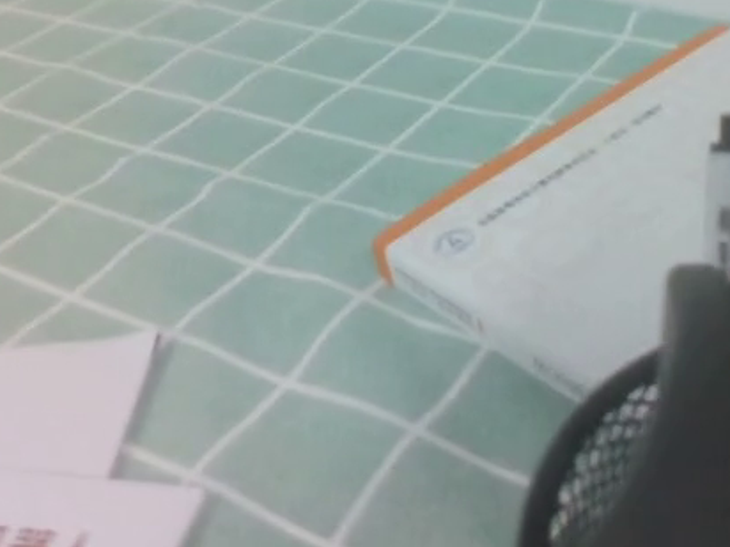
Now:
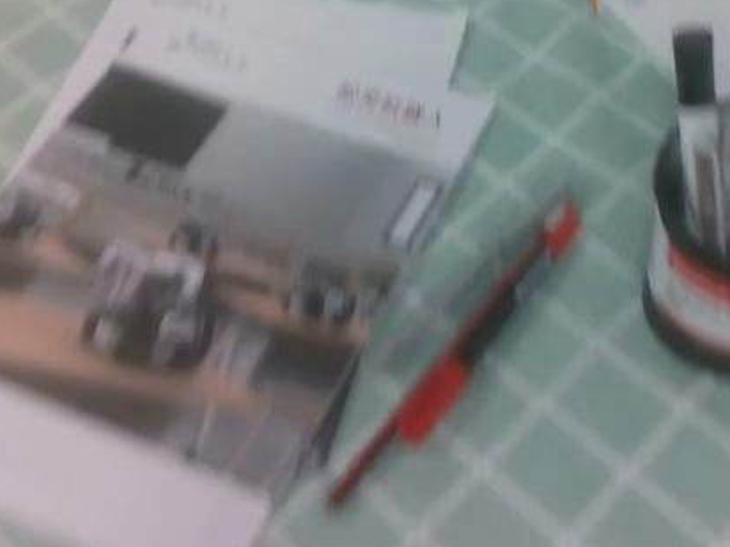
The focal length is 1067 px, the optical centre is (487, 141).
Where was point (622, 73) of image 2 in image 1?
[455, 384]
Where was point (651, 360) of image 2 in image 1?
out of view
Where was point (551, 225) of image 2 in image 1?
out of view
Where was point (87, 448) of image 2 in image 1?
out of view
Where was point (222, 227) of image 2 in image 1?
out of view
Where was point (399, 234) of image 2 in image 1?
out of view
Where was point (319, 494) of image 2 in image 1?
out of view
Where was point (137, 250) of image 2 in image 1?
out of view
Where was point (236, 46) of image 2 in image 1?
out of view
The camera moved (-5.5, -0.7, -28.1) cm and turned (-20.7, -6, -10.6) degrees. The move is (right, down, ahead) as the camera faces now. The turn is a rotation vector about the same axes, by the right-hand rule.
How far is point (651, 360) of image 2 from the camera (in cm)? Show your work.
Match in image 1: out of view, so can't triangulate
Depth by eye ≈ 49.9 cm
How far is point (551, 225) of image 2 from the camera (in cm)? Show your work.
Match in image 1: out of view, so can't triangulate
Depth by eye ≈ 53.3 cm
